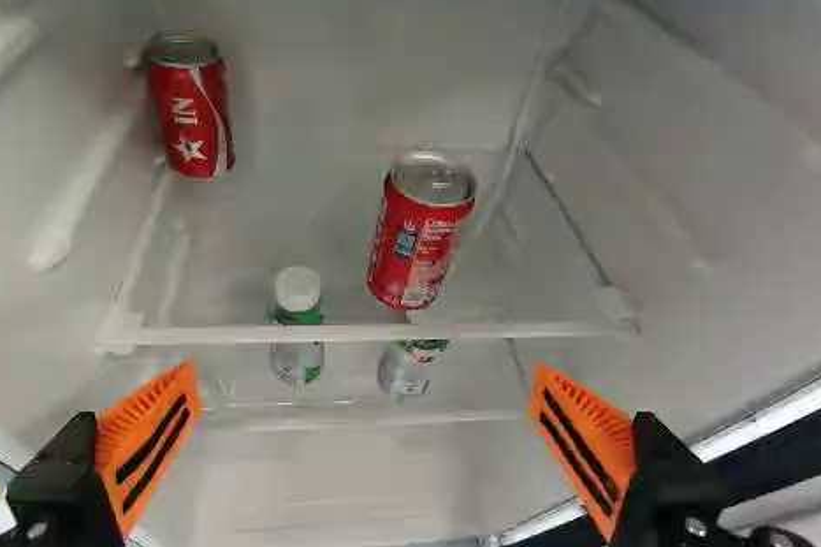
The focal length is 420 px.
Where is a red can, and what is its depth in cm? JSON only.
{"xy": [428, 189], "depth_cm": 25.1}
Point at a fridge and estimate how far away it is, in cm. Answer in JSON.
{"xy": [654, 39], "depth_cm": 30.9}
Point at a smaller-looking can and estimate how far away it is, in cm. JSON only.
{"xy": [405, 363], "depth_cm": 40.2}
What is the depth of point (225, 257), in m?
0.503
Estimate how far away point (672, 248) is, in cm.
29.9
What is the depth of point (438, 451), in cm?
62.5
